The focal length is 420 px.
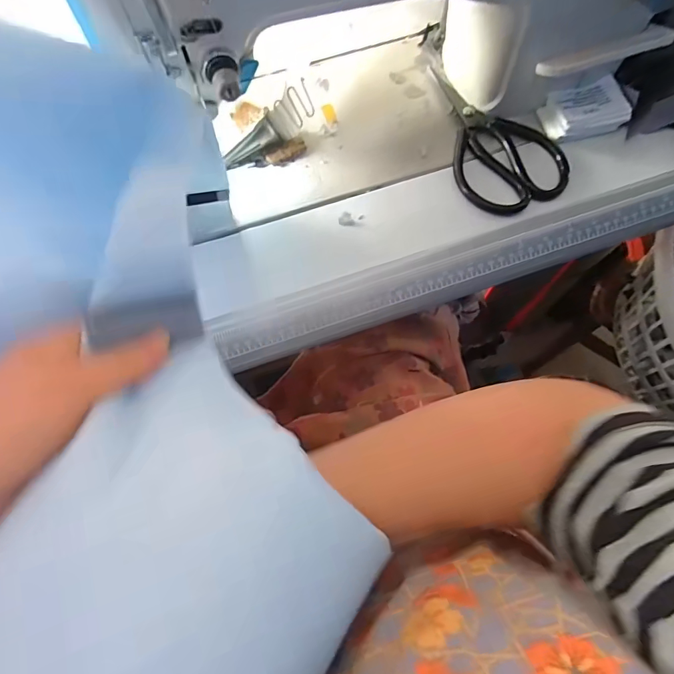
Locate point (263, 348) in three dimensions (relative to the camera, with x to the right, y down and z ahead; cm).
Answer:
(-6.3, 0.9, 36.3)

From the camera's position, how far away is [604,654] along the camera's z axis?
15.5 centimetres

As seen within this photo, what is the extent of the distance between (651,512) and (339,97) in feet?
1.442

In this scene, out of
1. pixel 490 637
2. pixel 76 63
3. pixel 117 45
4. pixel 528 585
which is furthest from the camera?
pixel 117 45

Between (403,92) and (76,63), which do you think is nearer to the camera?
(76,63)

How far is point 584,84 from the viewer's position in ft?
1.346

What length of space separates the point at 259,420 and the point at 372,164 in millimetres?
311

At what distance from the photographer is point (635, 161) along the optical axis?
40.9cm

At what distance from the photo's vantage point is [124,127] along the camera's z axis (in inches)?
9.37

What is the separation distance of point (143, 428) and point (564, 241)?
384mm

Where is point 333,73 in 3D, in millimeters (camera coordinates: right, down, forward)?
(-4, -282, 452)

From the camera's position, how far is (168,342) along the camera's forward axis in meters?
0.241

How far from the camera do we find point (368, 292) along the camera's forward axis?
37.4cm

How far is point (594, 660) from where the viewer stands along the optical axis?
154mm

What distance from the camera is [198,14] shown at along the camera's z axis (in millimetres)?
265

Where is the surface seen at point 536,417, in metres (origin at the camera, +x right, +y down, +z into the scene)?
(0.118, 0.048, 0.250)

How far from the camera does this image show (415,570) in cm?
23.8

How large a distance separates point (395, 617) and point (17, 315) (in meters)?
0.233

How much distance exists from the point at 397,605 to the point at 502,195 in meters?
0.343

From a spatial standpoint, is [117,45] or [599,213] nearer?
[117,45]

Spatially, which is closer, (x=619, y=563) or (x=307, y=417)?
(x=619, y=563)

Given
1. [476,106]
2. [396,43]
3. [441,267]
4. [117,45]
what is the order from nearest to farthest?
[117,45] → [441,267] → [476,106] → [396,43]

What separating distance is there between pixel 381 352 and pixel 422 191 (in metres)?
0.188
